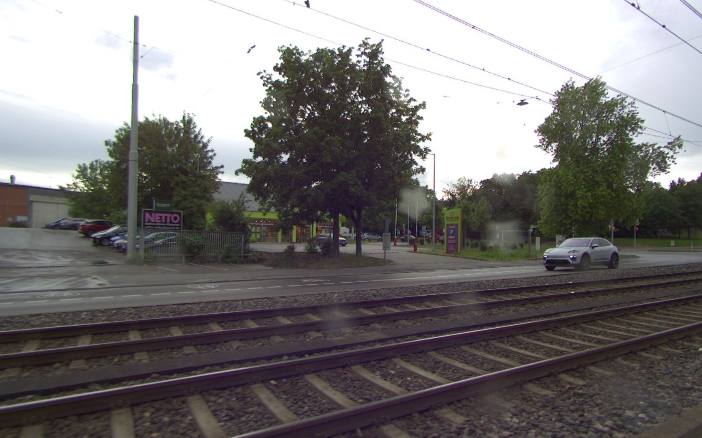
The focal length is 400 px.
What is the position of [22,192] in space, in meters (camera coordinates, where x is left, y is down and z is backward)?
(61.62, -4.71, -73.69)

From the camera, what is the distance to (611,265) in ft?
59.5

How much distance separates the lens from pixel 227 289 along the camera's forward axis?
11.3 metres

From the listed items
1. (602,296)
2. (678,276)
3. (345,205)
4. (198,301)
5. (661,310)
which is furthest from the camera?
(345,205)

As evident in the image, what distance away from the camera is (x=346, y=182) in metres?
18.5

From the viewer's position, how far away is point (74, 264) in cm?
1841

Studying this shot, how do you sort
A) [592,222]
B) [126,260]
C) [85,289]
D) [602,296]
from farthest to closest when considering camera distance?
[592,222] → [126,260] → [85,289] → [602,296]

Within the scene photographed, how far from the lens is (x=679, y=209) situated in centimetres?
6687

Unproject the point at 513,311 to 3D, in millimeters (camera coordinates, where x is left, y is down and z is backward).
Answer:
(-3374, 1856, -8333)

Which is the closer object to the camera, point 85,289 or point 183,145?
point 85,289

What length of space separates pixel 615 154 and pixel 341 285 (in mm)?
36126

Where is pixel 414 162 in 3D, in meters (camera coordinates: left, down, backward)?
(-3.90, -3.34, -24.83)

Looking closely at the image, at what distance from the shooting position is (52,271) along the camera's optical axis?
14975 millimetres

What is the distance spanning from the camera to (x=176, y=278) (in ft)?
48.1

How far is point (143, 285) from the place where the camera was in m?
13.0

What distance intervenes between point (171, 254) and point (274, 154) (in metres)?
11.2

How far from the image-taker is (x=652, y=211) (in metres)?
65.7

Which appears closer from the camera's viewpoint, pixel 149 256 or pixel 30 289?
pixel 30 289

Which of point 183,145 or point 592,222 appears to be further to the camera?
point 592,222

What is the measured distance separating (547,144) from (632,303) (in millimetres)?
39122

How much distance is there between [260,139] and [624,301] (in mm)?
15196

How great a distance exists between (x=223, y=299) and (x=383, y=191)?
19.0 meters

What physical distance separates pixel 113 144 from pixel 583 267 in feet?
135
